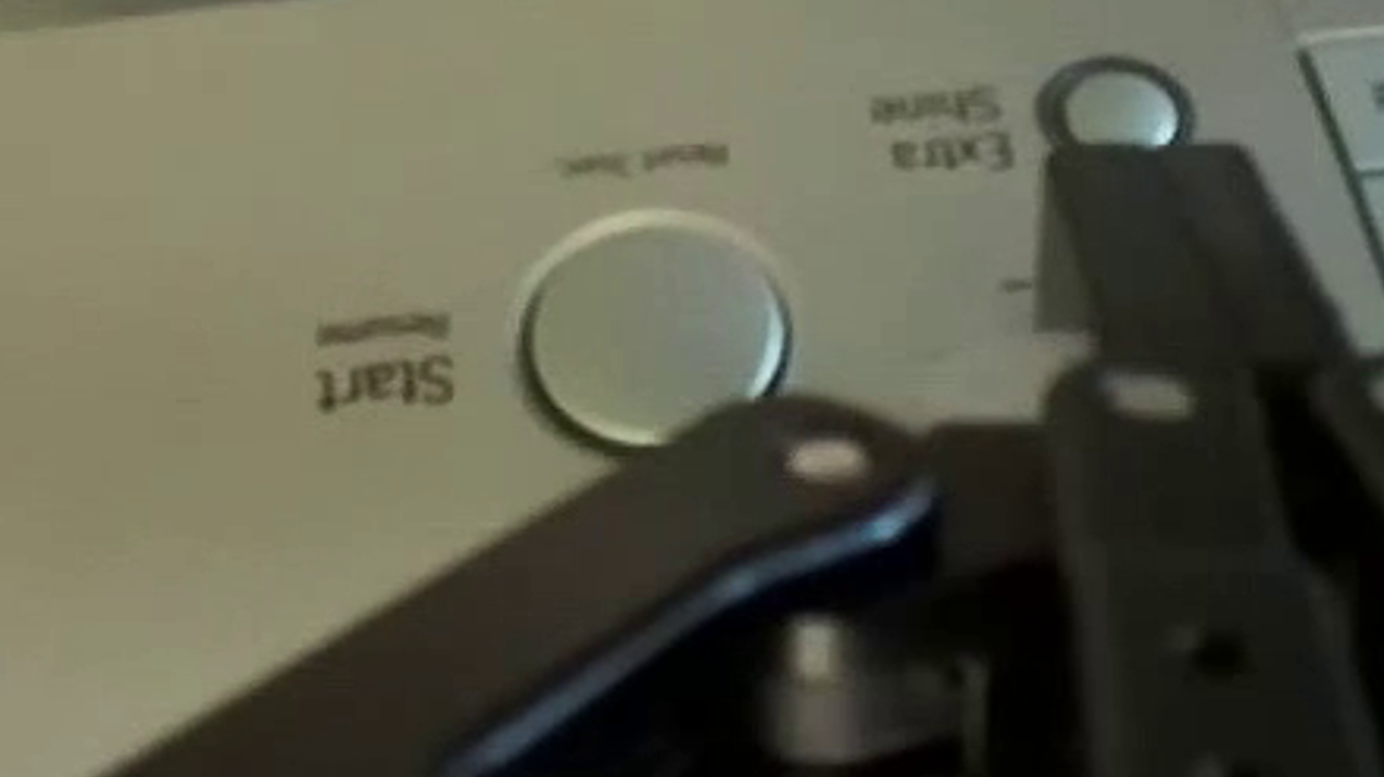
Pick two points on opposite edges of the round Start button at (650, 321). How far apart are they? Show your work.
Physical size ≈ 2.3 cm
Edges: (523, 383), (772, 263)
Size in pixels = √((772 − 523)² + (383 − 263)²) = 276 px
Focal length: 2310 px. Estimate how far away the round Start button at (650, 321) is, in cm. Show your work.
Distance from the camera = focal length × physical size ÷ size in pixels = 2310 × 2.3 ÷ 276 = 19.2 cm
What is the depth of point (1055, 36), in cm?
20.4
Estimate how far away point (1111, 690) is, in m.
0.095
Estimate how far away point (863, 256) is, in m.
0.189
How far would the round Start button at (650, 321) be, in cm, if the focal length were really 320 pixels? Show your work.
Distance from the camera = focal length × physical size ÷ size in pixels = 320 × 2.3 ÷ 276 = 2.7 cm
